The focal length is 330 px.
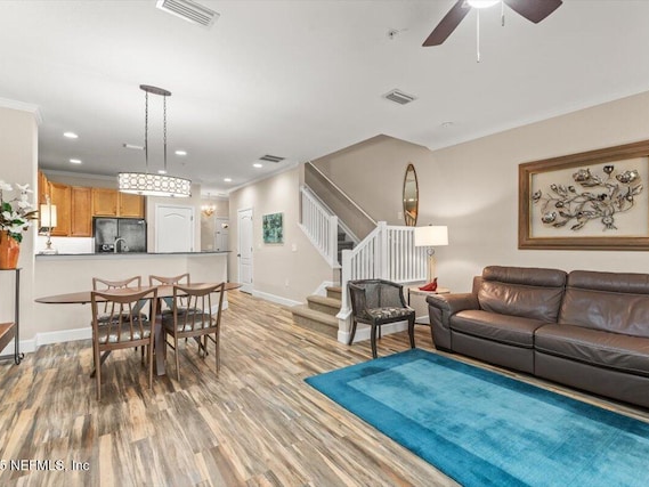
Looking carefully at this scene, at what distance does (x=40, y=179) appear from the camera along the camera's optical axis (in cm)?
544

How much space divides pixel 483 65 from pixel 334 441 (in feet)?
10.6

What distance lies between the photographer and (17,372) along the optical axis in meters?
3.39

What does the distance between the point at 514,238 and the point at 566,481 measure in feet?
9.83

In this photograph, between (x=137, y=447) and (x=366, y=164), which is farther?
(x=366, y=164)

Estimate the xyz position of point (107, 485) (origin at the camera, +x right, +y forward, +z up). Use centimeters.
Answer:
(-117, 182, -131)

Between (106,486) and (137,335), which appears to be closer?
(106,486)

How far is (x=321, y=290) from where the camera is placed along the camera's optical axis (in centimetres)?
586

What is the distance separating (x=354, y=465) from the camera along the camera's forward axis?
199cm

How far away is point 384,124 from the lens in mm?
4326

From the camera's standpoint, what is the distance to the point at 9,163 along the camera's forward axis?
3.74m

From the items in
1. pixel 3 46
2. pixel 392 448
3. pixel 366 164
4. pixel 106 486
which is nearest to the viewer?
pixel 106 486

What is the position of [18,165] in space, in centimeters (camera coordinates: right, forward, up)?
(-342, 378, 87)

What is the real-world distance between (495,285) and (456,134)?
7.10 ft

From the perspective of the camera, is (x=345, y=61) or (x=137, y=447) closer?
(x=137, y=447)

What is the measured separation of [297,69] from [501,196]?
3.10 metres

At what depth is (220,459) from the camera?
80.7 inches

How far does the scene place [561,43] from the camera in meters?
2.55

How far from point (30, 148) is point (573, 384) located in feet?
19.8

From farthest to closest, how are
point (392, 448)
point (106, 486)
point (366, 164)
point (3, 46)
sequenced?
point (366, 164) > point (3, 46) > point (392, 448) > point (106, 486)

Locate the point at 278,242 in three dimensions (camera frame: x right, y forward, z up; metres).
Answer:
(-0.96, 7.08, 0.03)

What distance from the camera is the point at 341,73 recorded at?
3006 millimetres

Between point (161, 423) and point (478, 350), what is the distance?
120 inches
